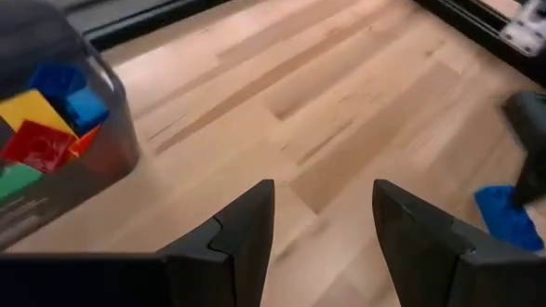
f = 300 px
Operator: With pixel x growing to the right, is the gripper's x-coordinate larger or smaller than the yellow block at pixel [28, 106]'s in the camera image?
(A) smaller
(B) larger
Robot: B
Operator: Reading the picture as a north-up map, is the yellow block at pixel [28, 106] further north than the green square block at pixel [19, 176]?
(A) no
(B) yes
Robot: B
